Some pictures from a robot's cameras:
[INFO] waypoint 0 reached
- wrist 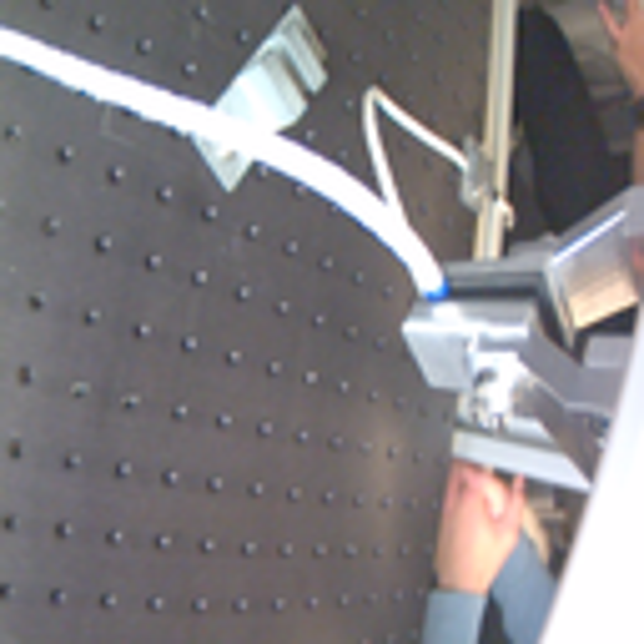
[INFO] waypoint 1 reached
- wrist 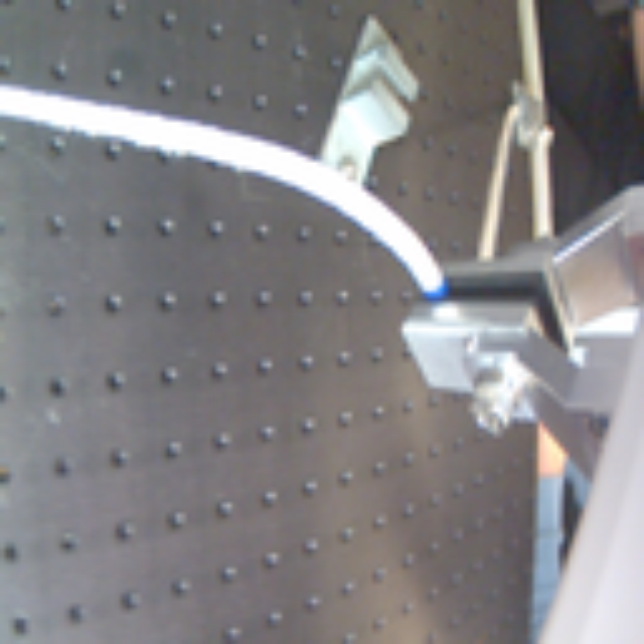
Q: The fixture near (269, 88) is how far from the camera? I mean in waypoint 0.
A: around 24.6 cm
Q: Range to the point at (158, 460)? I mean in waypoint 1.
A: around 22.1 cm
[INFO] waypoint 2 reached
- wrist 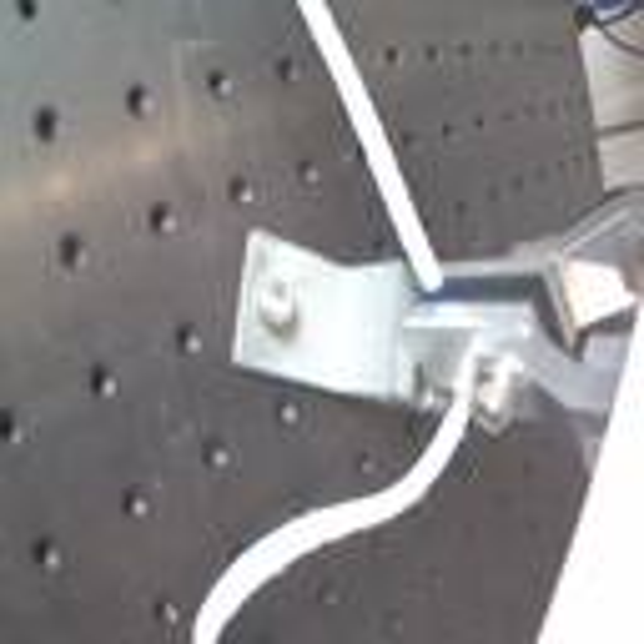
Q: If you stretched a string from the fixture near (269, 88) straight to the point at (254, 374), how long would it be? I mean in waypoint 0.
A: around 10.7 cm
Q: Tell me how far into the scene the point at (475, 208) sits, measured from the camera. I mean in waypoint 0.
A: around 37.6 cm
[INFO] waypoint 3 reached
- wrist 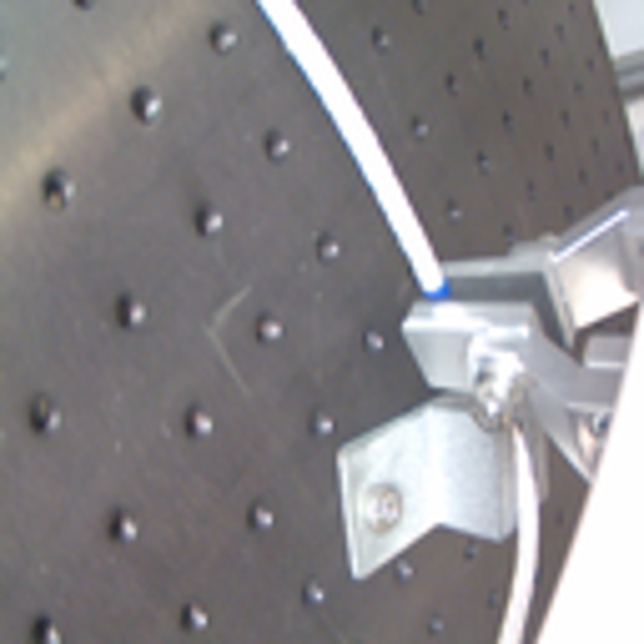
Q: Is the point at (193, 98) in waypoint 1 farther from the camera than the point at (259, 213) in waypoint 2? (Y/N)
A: Y
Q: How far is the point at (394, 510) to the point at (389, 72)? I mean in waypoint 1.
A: around 18.7 cm
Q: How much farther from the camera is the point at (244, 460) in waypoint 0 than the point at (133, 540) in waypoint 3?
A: 16.1 cm
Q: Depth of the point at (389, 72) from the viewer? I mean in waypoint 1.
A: around 27.4 cm
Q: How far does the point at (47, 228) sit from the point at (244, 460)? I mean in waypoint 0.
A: around 12.8 cm
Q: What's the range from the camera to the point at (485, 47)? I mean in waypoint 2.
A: around 22.0 cm
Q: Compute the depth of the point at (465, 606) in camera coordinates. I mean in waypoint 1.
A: around 35.2 cm
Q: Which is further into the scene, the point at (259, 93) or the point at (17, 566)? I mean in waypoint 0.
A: the point at (259, 93)
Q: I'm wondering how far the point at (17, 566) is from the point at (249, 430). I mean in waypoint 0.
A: around 12.3 cm
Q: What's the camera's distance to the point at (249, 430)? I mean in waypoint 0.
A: around 26.9 cm
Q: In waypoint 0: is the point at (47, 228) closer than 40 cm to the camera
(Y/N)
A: Y
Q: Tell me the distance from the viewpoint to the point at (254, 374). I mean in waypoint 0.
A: around 27.0 cm
